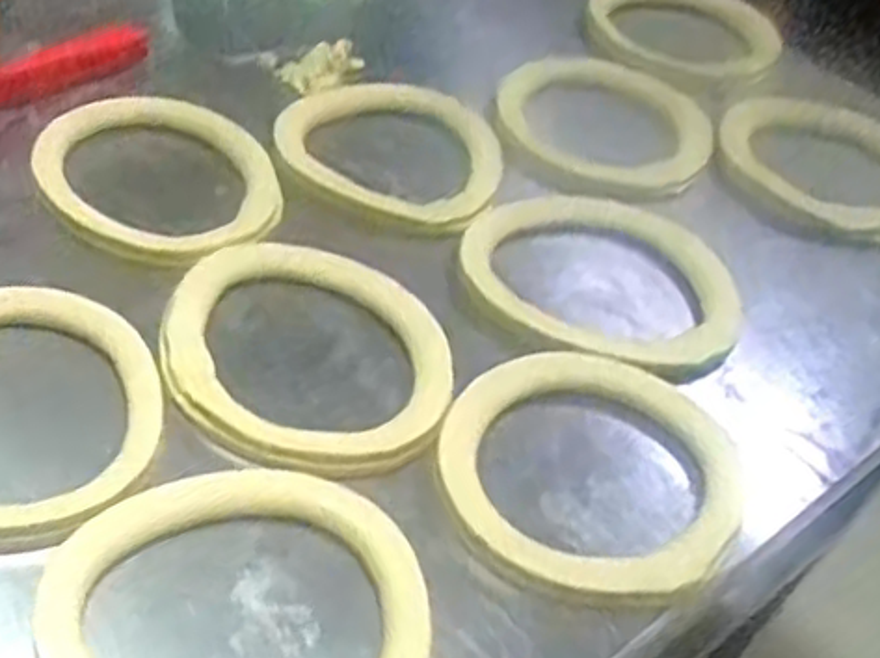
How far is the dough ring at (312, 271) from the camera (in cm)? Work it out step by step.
Opposite edges: (160, 359), (452, 359)
Real span: about 16.7 cm
Span in pixels = 452 - 160 = 292 px
Focal length: about 1090 px
Distance = focal length * real span / span in pixels = 1090 * 16.7 / 292 = 62.3 cm
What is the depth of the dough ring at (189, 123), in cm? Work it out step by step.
Opposite edges: (35, 180), (278, 180)
Real span: about 16.1 cm
Span in pixels = 278 - 35 = 243 px
Distance = focal length * real span / span in pixels = 1090 * 16.1 / 243 = 72.2 cm
